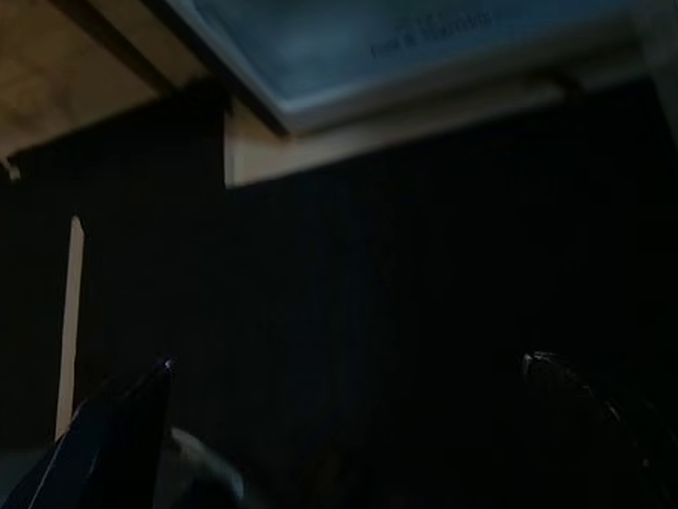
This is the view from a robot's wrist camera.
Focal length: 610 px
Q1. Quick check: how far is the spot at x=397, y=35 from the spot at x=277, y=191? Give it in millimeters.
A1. 264 mm

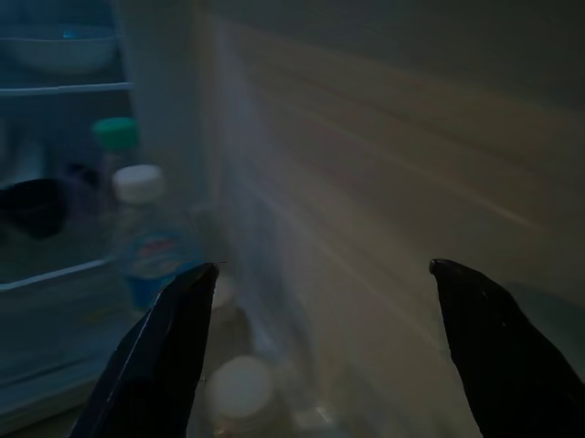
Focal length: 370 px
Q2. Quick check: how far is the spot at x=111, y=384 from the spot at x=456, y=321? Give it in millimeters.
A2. 79 mm

